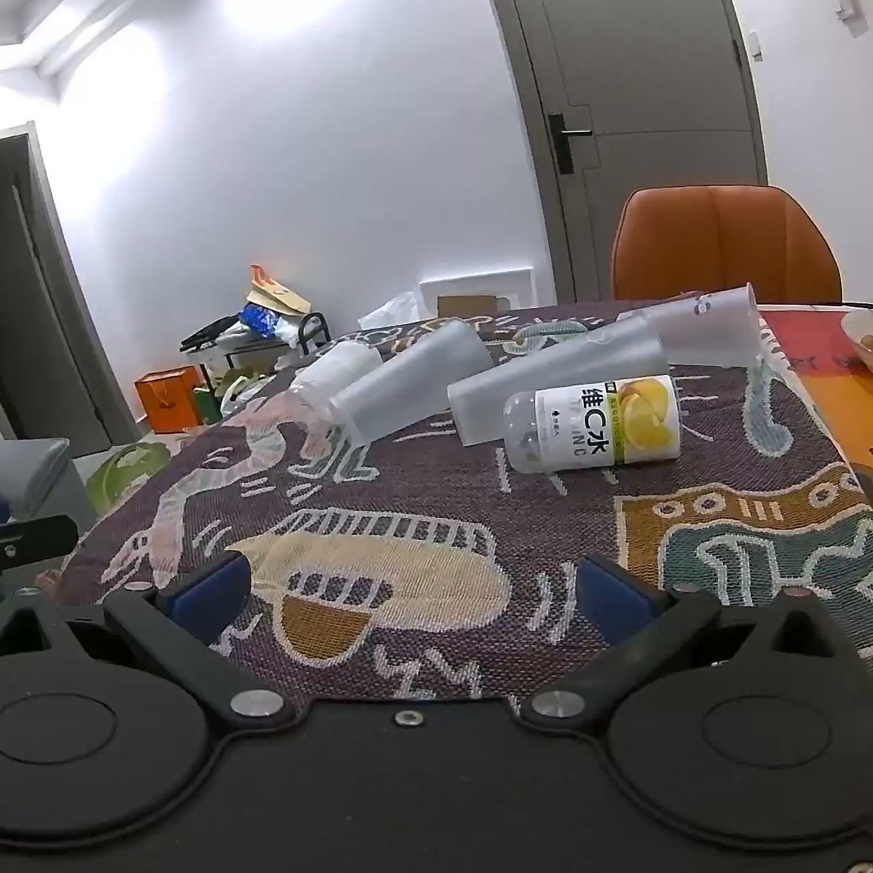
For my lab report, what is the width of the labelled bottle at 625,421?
Maybe 5.9 cm.
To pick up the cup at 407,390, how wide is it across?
6.7 cm wide.
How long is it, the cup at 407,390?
Looks like 15.2 cm.
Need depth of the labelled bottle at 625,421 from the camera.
Estimated at 32.7 cm.
